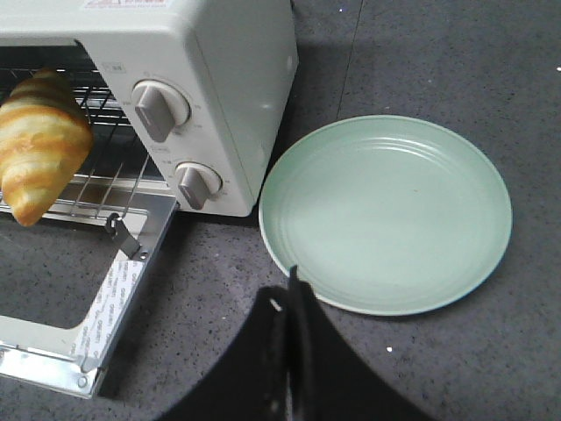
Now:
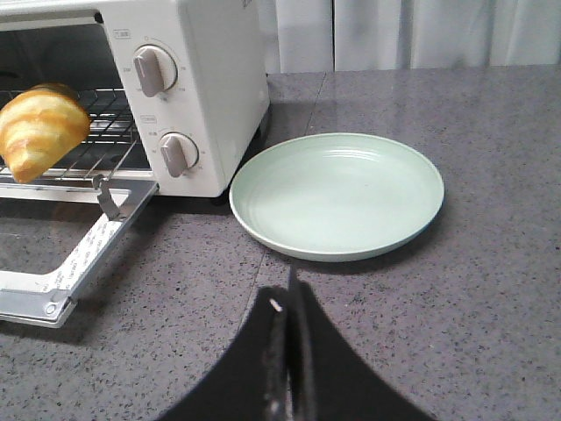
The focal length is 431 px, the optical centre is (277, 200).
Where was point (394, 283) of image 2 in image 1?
[447, 337]
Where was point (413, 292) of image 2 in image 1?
[467, 351]
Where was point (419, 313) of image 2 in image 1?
[474, 380]
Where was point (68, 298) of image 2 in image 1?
[98, 369]
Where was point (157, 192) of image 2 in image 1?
[178, 209]
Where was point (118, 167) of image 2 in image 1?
[131, 178]
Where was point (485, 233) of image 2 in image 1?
[553, 269]
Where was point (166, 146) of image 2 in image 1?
[184, 183]
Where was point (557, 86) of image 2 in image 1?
out of view
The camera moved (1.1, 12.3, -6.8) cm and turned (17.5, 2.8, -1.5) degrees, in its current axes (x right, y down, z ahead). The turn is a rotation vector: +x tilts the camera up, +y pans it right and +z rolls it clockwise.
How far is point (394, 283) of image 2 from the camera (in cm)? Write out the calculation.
Same point in image 1: (447, 337)
Lens distortion: small
With the camera's turn undone = (447, 337) rotated by (-17.5, -2.8, 1.5) degrees = (443, 504)
Disparity in y = 504 - 283 = 221 px
Pixels from centre = 504 - 200 = 304 px
Depth = (focal length * move down - pixels from centre * move ahead) / disparity = (431 * 12.3 - 304 * (-6.8)) / 221 = (5301.3 - (-2067.2)) / 221 = 7368.5 / 221 = 33.3 cm
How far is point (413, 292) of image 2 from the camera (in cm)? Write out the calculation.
Same point in image 1: (467, 351)
Lens distortion: small
With the camera's turn undone = (467, 351) rotated by (-17.5, -2.8, 1.5) degrees = (467, 523)
Disparity in y = 523 - 292 = 231 px
Pixels from centre = 523 - 200 = 323 px
Depth = (focal length * move down - pixels from centre * move ahead) / disparity = (431 * 12.3 - 323 * (-6.8)) / 231 = (5301.3 - (-2196.4)) / 231 = 7497.7 / 231 = 32.5 cm
